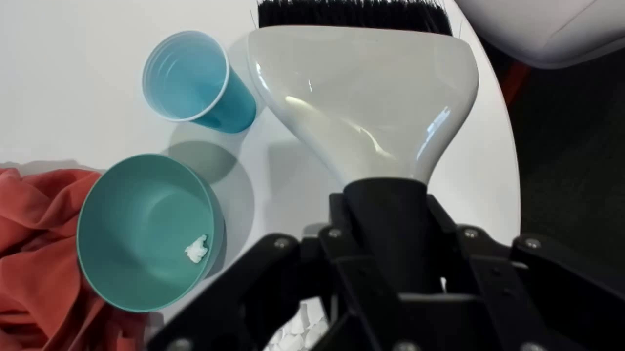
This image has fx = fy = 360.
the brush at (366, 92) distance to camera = 0.16 meters
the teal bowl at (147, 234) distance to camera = 0.45 meters
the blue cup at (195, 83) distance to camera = 0.39 meters
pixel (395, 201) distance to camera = 0.14 meters
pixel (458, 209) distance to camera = 0.40 meters
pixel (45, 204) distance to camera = 0.47 meters
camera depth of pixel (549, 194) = 1.11 meters
